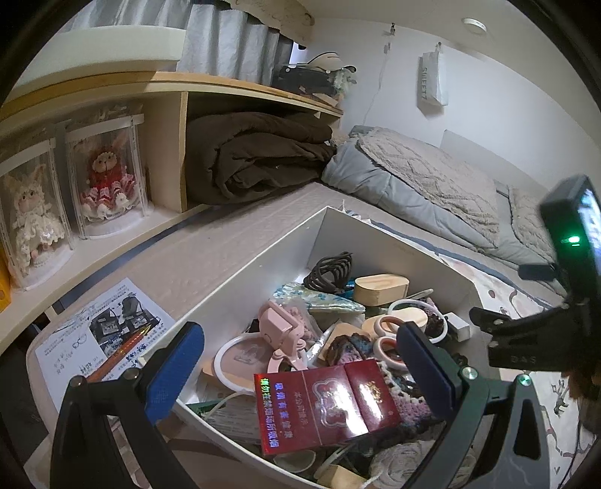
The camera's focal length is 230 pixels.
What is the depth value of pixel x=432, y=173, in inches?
28.9 in
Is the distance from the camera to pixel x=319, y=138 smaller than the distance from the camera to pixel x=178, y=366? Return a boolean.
false
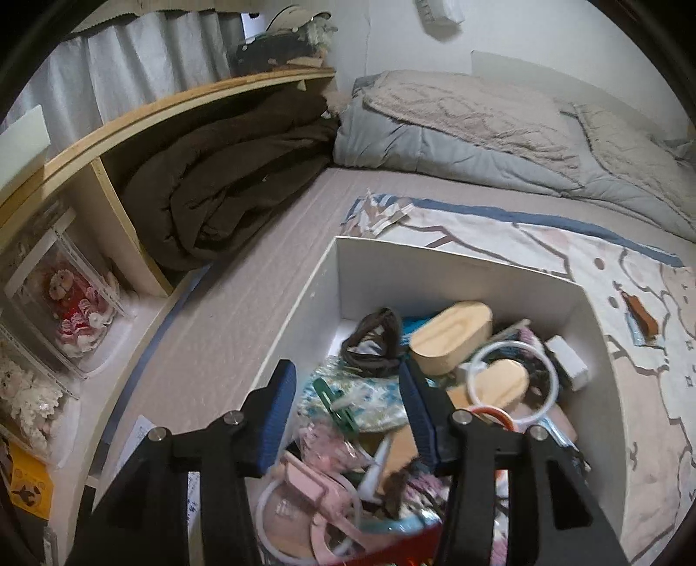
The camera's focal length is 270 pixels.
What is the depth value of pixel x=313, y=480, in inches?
5.2 in
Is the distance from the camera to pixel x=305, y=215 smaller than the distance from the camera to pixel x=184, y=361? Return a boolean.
false
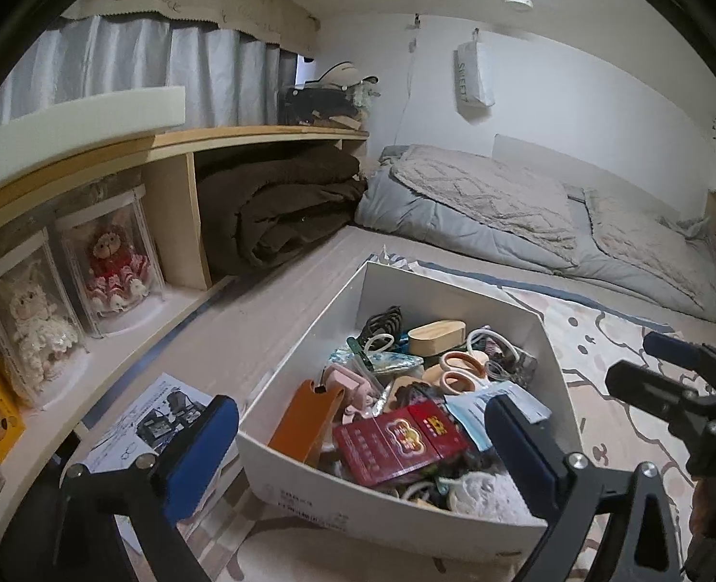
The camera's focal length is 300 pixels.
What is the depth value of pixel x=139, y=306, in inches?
15.7 in
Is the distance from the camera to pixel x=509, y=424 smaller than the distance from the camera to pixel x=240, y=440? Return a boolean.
true
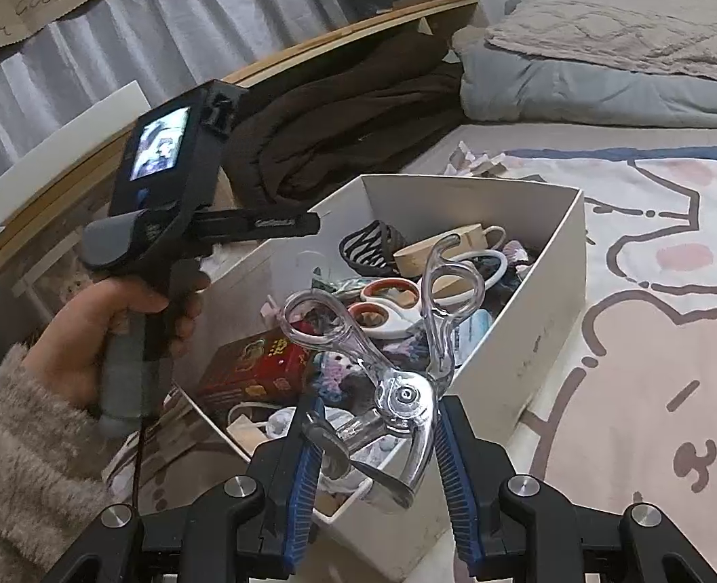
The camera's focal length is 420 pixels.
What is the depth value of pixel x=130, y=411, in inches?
8.3 in
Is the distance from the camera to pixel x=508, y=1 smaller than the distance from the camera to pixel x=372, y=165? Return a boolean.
false
